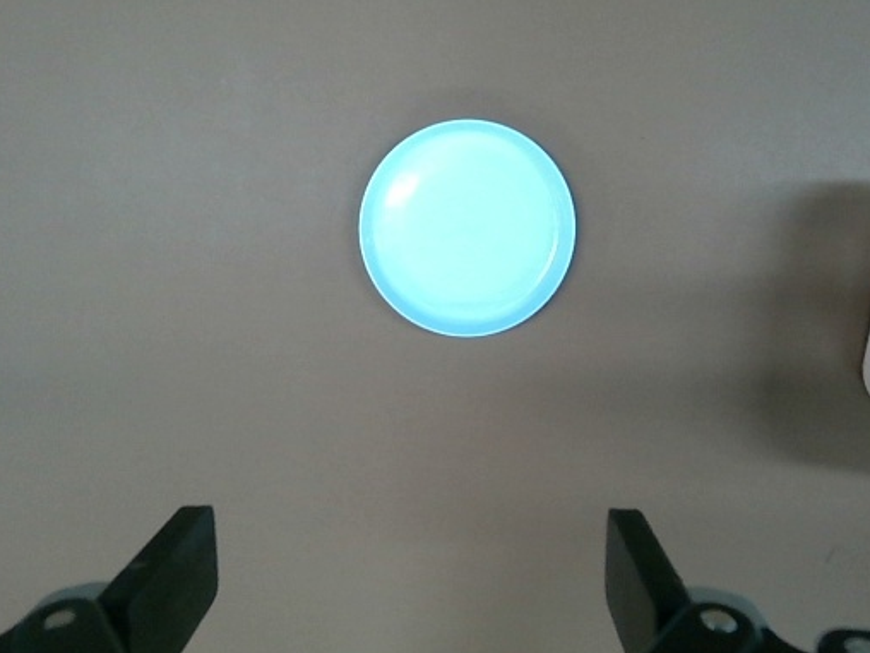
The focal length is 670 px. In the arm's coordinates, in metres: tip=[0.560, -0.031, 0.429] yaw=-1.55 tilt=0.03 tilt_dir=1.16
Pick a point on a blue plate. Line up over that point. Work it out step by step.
Blue plate: at (468, 220)
Going straight down, the gripper lands at: (454, 330)
Offset right in the image ~ 0.013 m
Offset up in the image ~ 0.096 m
Image right, in the arm's axes = (cos(yaw), sin(yaw)) = (cos(-1.55), sin(-1.55)) = (0.021, -1.000)
Image up, in the arm's axes = (-sin(yaw), cos(yaw)) = (1.000, 0.021)
Move = offset right * image right + offset up * image up = 0.013 * (0.021, -1.000) + 0.096 * (1.000, 0.021) = (0.096, -0.011) m
Target = tip + move = (0.560, -0.031) + (0.096, -0.011) = (0.656, -0.042) m
Length of the move = sqrt(0.096**2 + (-0.011)**2) = 0.097 m
Lined up before moving (within 0.02 m)? 0.097 >= 0.02, so no
